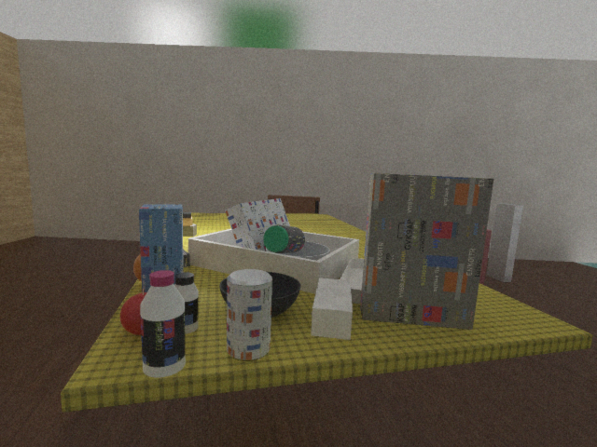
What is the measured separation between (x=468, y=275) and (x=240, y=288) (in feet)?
1.347

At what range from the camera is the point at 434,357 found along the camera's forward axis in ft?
1.746

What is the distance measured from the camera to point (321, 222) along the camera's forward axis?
5.776 feet

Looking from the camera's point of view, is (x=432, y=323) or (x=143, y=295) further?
(x=432, y=323)

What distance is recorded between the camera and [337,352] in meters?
0.515

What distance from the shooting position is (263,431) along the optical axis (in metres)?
1.356

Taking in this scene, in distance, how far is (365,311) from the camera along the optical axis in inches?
24.67

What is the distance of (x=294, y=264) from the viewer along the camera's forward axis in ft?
2.515

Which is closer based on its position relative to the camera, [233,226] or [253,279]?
[253,279]

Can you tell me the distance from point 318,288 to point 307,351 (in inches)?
5.99

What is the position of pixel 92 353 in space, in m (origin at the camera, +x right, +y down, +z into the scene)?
(-0.303, 0.191, 0.485)

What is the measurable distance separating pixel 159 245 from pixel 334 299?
1.087 feet

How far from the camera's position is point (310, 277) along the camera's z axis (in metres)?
0.752

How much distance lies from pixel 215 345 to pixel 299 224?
45.21 inches

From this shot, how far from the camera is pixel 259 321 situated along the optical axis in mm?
473

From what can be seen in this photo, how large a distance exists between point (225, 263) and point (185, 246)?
330 mm

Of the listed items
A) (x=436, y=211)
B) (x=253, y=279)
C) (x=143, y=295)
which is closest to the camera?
(x=253, y=279)

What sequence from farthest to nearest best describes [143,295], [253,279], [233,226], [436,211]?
[233,226] → [436,211] → [143,295] → [253,279]

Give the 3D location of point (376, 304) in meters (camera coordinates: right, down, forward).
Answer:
(0.147, 0.154, 0.622)

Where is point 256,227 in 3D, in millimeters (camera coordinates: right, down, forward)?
(-118, 12, 912)

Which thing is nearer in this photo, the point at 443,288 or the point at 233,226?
the point at 443,288

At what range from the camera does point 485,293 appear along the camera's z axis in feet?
2.622

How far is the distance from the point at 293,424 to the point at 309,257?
0.971m
